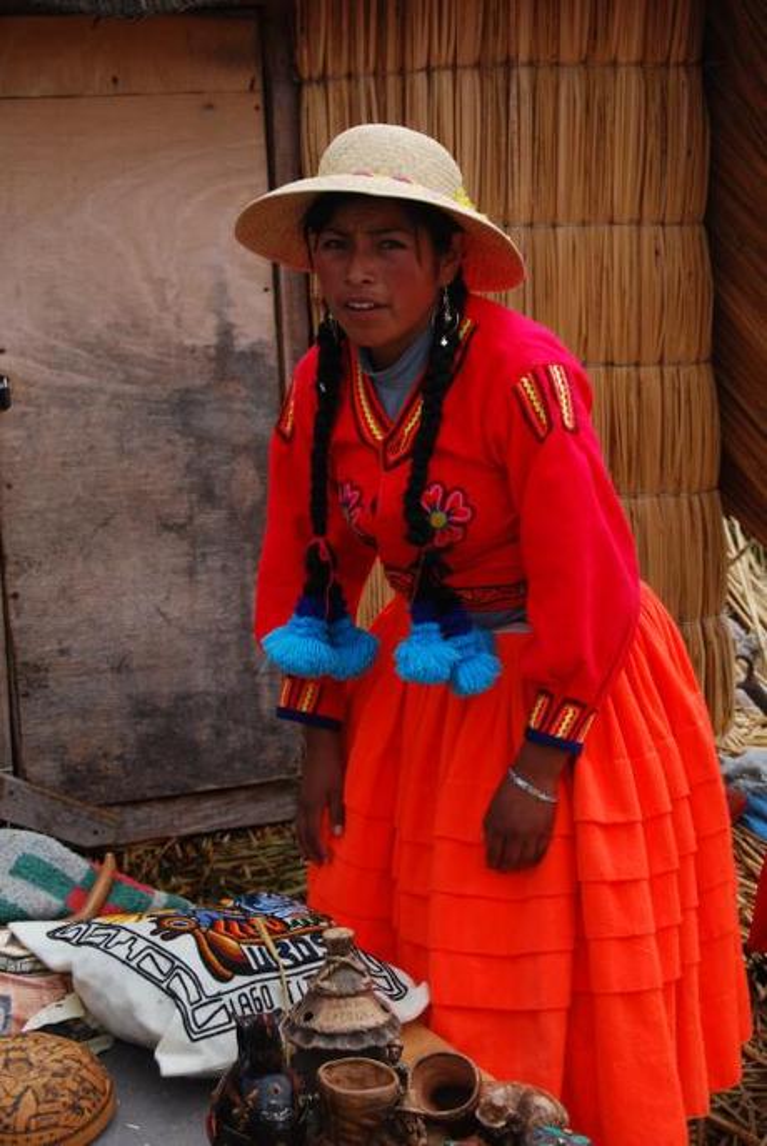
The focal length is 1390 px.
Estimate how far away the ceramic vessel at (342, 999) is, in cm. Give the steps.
Opposite edges: (339, 927), (308, 1091)
True span: about 20.5 cm
Span in pixels = sqrt((339 - 308)^2 + (1091 - 927)^2) = 167 px
Depth = focal length * true span / span in pixels = 1390 * 20.5 / 167 = 170.6 cm
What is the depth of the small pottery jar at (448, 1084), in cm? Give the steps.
Opposite edges: (446, 1050), (446, 1125)
True span: about 9.5 cm
Span in pixels = 1125 - 1050 = 75 px
Depth = focal length * true span / span in pixels = 1390 * 9.5 / 75 = 176.1 cm
